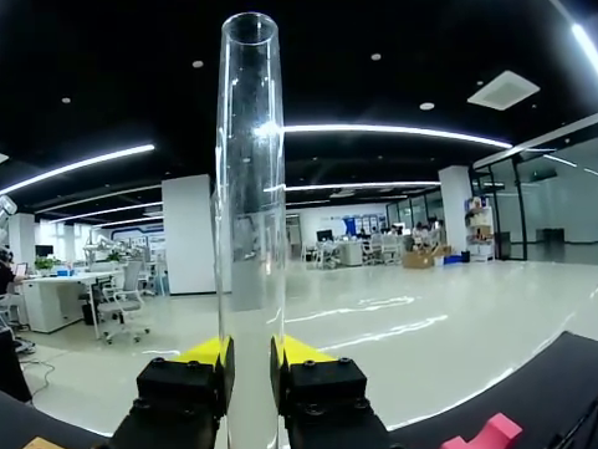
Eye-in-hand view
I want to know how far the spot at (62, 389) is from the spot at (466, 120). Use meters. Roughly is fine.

Estimated: 6.18 m.

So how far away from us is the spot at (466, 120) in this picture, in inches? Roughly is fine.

About 145 in.

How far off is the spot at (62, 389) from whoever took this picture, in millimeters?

About 999 mm from the camera.

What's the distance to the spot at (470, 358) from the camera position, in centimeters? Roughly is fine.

Estimated at 156 cm.

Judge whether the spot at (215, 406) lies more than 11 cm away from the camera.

Nope.

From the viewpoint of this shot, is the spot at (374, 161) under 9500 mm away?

Yep.

